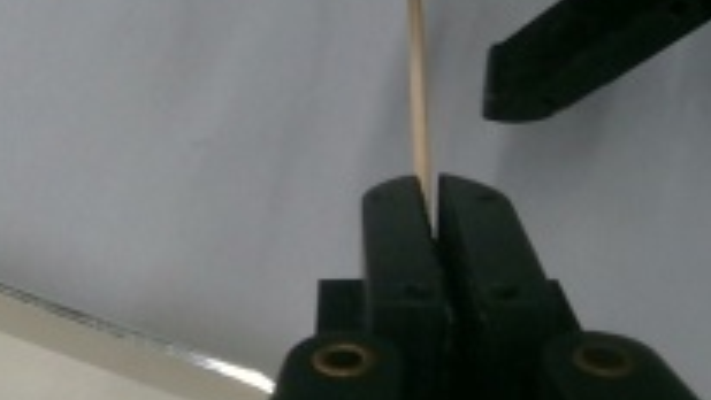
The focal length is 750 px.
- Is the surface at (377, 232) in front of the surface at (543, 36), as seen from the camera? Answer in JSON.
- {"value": true}
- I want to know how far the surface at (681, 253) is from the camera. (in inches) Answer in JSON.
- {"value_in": 6.2}
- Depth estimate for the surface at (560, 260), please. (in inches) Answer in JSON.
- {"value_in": 6.2}
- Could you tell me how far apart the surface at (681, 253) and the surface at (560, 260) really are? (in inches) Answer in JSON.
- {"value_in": 1.0}
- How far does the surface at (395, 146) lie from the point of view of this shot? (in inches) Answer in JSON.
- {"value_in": 6.7}
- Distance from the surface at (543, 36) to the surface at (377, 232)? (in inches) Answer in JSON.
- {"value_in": 2.6}
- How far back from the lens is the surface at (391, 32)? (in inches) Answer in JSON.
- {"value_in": 7.1}
